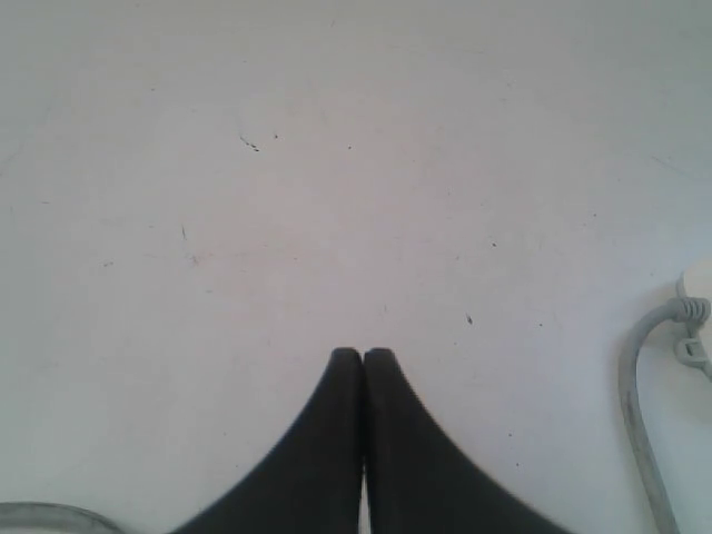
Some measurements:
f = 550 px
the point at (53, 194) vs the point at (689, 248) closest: The point at (53, 194)
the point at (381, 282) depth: 25.7 cm
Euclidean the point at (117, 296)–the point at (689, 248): 30.1 cm
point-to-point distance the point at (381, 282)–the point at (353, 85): 15.0 cm
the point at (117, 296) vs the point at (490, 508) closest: The point at (490, 508)
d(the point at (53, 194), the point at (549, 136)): 28.5 cm
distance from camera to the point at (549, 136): 35.4 cm
